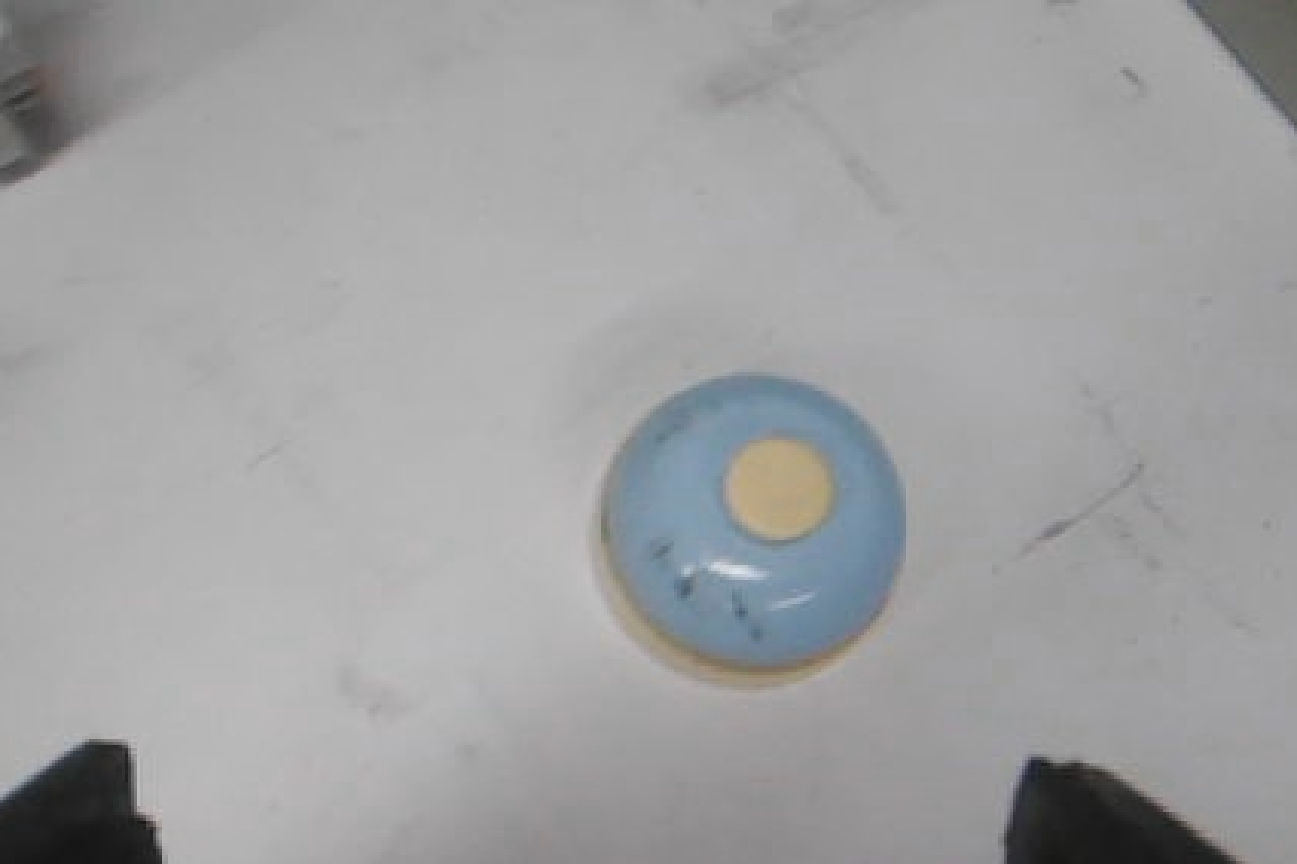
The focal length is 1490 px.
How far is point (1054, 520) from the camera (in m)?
0.317
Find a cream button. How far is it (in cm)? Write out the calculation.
Pixel: (776, 493)
Endpoints: (724, 490), (834, 490)
Size in the image = 834 - 724 = 110 px
Actual size ≈ 2.0 cm
Distance from the camera = focal length × actual size / size in the image = 1490 × 2.0 / 110 = 27.1 cm
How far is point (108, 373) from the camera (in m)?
0.308
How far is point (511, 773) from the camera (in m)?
0.295
